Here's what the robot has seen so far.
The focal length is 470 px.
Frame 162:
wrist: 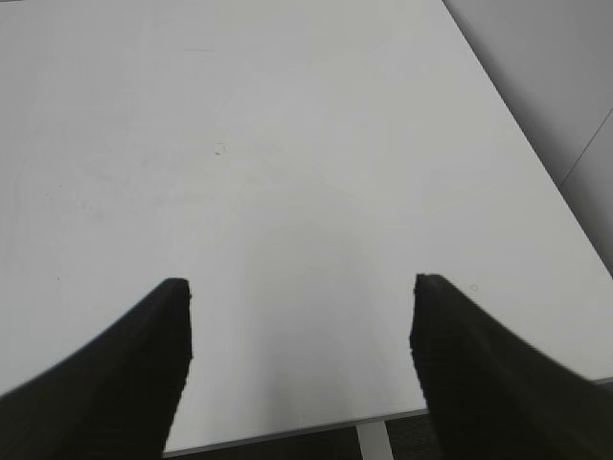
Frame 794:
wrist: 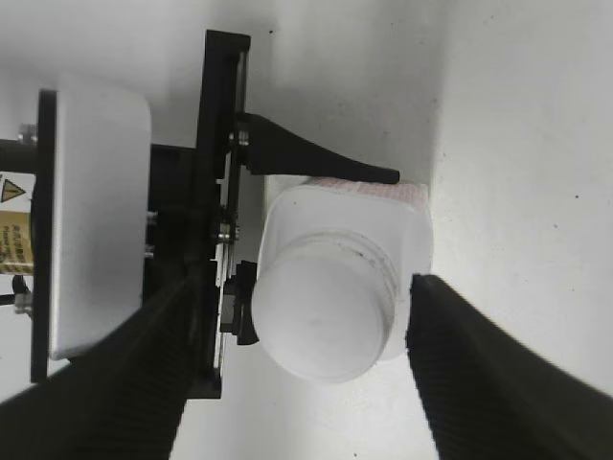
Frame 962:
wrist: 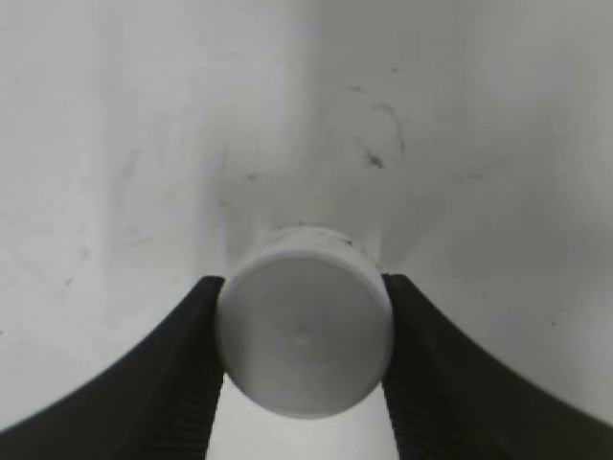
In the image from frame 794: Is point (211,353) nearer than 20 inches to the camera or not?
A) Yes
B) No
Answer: A
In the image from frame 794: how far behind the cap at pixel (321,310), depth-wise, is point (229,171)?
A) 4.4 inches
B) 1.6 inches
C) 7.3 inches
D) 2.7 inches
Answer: D
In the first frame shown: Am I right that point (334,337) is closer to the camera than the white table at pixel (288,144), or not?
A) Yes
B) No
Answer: A
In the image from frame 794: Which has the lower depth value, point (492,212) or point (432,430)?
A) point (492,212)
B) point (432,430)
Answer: B
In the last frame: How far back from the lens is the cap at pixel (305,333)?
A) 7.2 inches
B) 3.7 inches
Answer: B
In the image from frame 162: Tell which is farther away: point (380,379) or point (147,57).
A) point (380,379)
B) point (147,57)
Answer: B
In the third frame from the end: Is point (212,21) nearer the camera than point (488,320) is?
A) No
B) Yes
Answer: A
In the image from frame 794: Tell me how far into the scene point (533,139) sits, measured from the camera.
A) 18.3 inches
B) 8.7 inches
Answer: B
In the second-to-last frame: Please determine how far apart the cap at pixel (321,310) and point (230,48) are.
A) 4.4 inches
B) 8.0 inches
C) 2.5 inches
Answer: A
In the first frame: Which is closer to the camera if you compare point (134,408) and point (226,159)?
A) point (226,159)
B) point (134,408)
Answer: B
